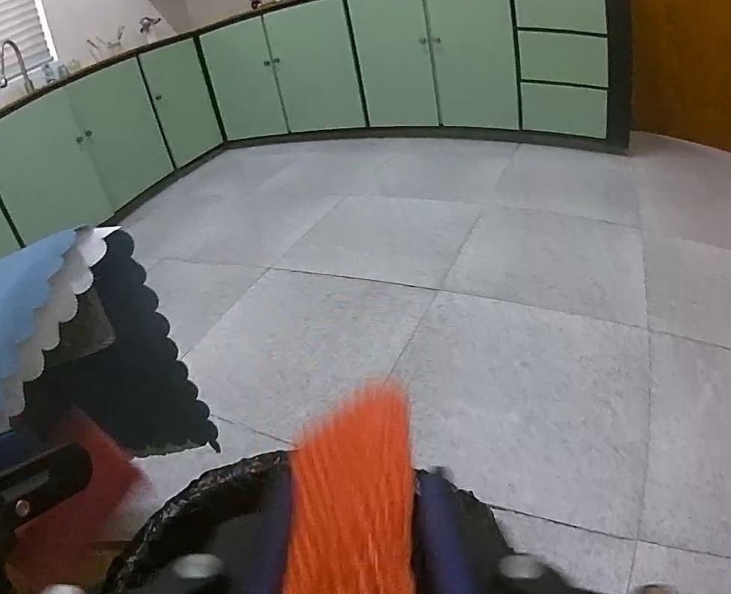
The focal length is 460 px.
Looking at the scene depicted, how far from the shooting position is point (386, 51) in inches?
71.64

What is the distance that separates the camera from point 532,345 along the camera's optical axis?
0.846 m

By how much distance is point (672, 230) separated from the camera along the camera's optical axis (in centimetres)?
112.6

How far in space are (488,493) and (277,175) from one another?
1621 millimetres

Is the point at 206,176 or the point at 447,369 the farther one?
the point at 206,176

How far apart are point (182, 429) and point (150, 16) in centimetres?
288.5

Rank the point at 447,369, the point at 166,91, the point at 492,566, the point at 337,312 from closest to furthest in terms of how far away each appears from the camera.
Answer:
the point at 492,566 → the point at 447,369 → the point at 337,312 → the point at 166,91

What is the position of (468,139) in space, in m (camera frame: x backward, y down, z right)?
(-1.900, -0.702, 0.448)

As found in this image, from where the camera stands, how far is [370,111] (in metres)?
2.045

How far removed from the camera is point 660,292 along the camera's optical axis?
2.986ft

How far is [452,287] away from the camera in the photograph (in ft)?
3.408

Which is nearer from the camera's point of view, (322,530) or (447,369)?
(322,530)

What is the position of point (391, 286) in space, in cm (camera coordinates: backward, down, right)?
(-108.1, -2.6, 6.1)

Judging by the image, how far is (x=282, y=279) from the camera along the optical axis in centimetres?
119.4

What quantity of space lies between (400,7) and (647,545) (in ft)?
6.527

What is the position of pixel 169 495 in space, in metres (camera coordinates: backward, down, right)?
(-0.689, 0.334, -0.345)

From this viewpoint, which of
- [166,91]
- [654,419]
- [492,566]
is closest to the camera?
[492,566]

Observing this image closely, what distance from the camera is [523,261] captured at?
1082 mm

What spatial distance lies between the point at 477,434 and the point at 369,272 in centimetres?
55.0

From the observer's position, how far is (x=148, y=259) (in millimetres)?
1508

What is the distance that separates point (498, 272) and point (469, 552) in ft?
3.382

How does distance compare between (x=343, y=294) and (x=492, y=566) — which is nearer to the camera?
(x=492, y=566)

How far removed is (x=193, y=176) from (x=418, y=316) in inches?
69.07
